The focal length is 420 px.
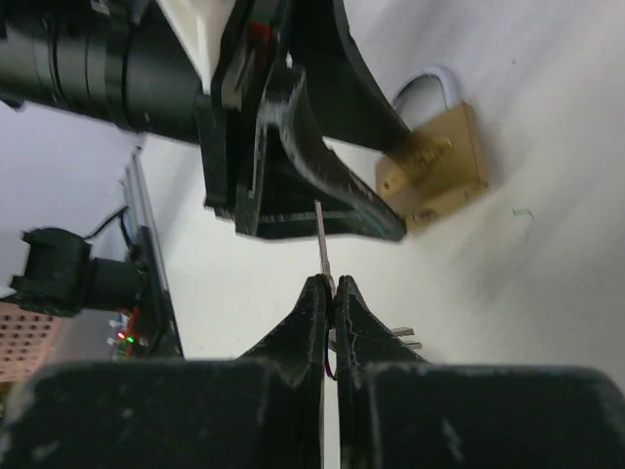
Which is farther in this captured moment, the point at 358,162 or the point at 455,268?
the point at 358,162

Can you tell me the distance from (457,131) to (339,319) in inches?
5.59

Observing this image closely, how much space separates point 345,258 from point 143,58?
0.539 feet

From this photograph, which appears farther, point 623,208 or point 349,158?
point 349,158

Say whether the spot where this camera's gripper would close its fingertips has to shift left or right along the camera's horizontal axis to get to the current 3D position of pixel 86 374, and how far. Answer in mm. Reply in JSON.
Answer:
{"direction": "left", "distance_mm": 25}

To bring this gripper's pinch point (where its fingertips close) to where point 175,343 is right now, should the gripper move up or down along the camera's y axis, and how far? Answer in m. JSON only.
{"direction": "down", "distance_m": 0.096}

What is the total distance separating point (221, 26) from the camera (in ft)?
0.430

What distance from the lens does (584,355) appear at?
0.156 m

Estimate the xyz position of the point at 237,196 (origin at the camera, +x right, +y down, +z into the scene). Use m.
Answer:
(-0.031, -0.016, 0.178)

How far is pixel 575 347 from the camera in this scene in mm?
159

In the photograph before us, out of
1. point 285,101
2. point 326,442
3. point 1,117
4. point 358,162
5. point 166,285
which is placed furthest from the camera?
point 1,117

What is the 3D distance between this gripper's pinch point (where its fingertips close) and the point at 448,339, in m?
0.087

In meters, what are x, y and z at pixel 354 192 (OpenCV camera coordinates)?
(0.019, -0.018, 0.183)

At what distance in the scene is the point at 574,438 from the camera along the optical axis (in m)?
0.029

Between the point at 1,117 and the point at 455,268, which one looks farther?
the point at 1,117

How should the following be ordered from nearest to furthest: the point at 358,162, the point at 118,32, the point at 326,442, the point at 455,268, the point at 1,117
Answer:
the point at 326,442, the point at 118,32, the point at 455,268, the point at 358,162, the point at 1,117

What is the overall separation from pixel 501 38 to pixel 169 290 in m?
0.420

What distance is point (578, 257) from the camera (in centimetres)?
16.5

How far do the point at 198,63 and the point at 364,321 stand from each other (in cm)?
9.3

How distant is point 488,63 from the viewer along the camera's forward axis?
0.722 feet

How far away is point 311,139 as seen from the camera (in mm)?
154

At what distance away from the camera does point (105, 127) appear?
71.9 centimetres

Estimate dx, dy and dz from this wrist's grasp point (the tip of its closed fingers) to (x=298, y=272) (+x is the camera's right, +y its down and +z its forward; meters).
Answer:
(-0.017, 0.010, 0.161)

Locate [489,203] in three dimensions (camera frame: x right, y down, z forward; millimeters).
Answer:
(87, -15, 202)

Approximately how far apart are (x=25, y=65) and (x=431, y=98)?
197mm

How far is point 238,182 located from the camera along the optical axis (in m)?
0.173

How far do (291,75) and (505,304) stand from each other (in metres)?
0.134
